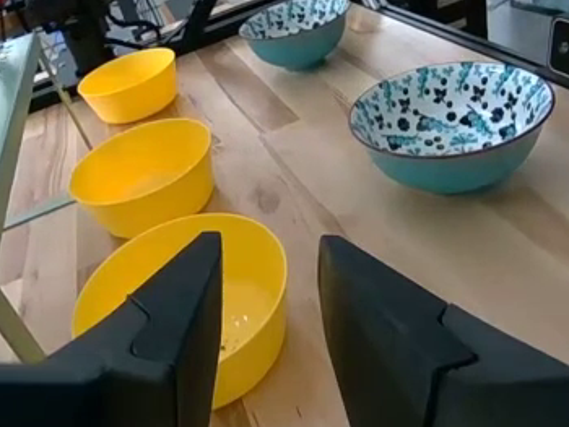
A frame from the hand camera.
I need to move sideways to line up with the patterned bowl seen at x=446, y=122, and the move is 151 millimeters to the right.
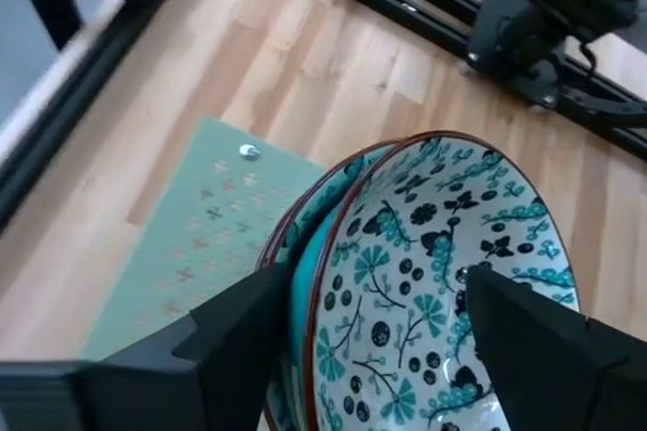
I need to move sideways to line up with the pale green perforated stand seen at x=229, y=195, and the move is 69 millimeters to the left.
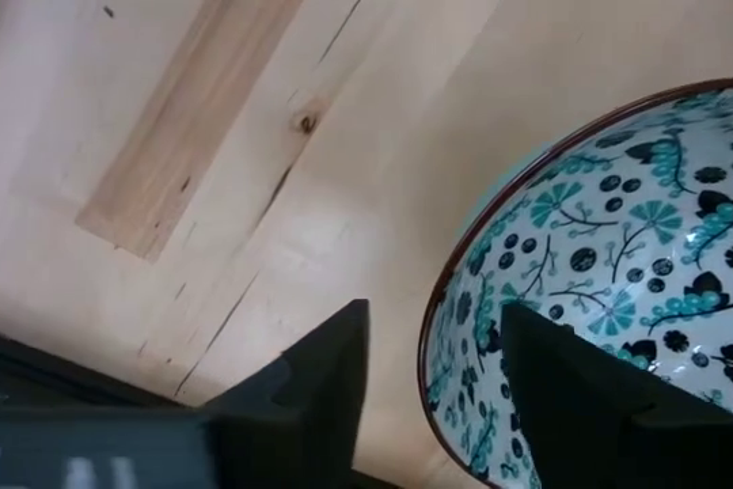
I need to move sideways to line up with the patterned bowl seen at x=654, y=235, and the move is 72 millimeters to the right.
